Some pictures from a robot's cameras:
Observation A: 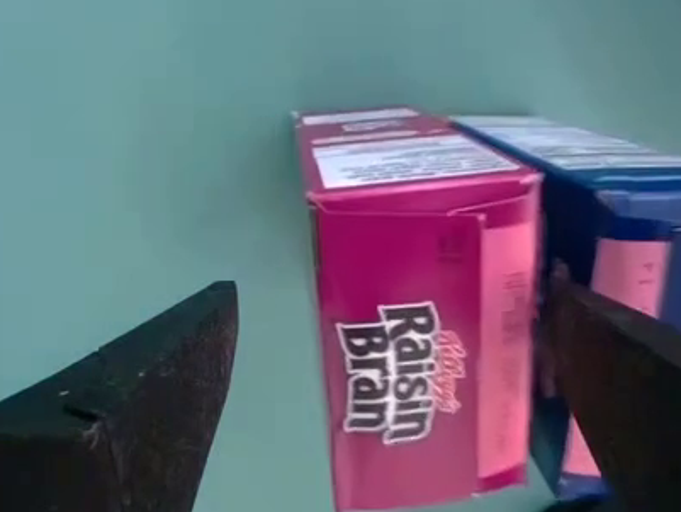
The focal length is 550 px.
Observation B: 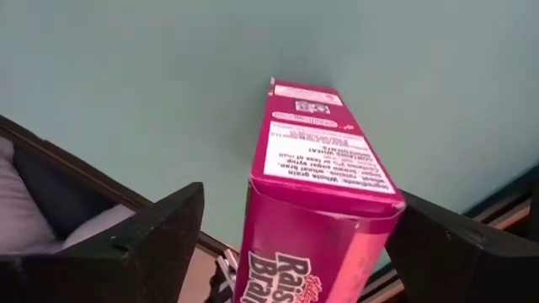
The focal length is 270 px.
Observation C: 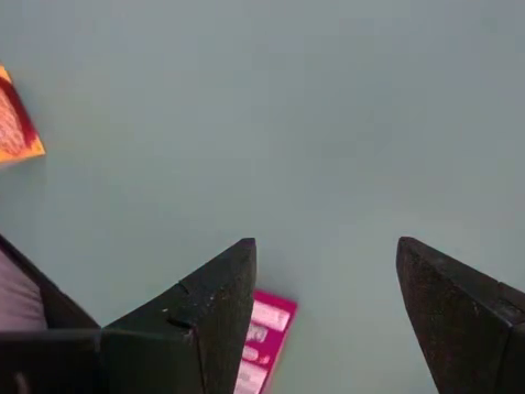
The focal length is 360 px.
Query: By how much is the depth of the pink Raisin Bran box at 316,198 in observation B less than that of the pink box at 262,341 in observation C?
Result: 0.155 m
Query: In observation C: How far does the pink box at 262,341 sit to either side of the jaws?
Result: 0.036 m to the left
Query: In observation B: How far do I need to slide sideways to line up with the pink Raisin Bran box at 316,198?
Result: 0.002 m to the right
